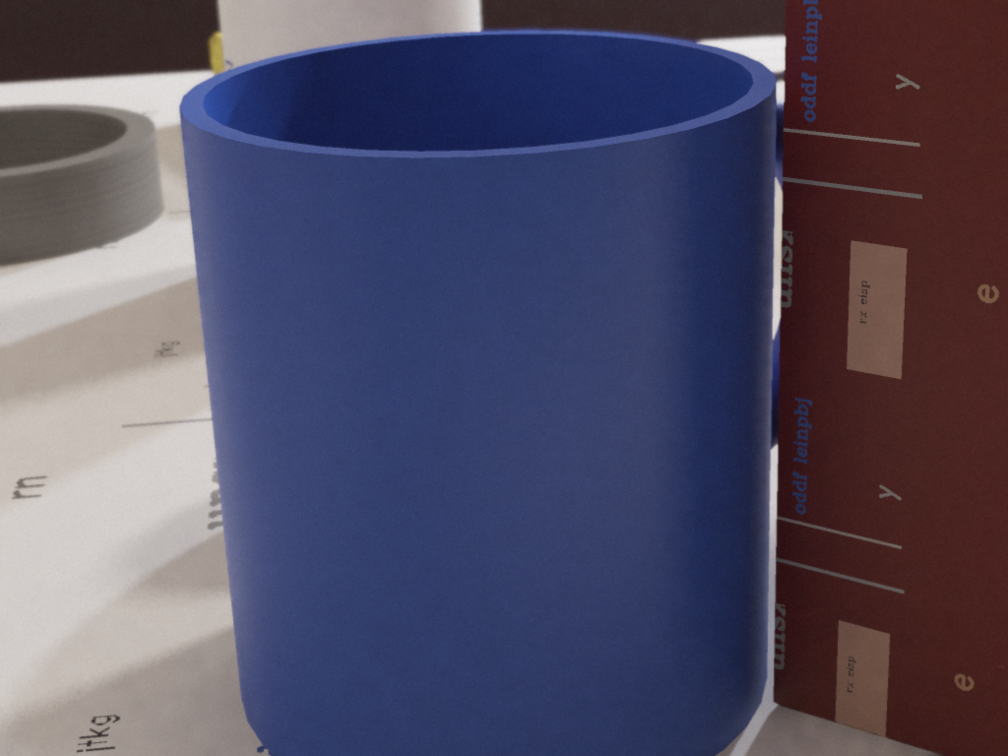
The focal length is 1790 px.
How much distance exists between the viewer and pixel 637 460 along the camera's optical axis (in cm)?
22.1

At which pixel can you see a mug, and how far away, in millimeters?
(492,389), 213 millimeters

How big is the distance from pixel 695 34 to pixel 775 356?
74.0 centimetres

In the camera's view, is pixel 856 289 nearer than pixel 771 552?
Yes

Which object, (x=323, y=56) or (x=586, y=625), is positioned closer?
(x=586, y=625)

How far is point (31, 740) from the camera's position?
25.7 centimetres

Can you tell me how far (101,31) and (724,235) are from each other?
80.8 centimetres

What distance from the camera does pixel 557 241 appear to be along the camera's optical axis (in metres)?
0.208

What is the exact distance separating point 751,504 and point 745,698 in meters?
0.029

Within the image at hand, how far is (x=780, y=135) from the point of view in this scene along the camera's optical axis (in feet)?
0.902

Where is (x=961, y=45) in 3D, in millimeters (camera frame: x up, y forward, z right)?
(39, 210, 54)

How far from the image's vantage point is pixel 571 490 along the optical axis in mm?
219

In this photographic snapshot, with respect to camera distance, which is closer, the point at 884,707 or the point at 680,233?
the point at 680,233

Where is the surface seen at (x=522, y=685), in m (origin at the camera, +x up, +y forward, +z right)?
(-0.039, 0.228, 0.002)

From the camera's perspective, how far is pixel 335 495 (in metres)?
0.223

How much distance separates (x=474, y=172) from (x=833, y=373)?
6.0 centimetres

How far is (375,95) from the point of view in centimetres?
27.3

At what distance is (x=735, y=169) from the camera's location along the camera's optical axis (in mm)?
220
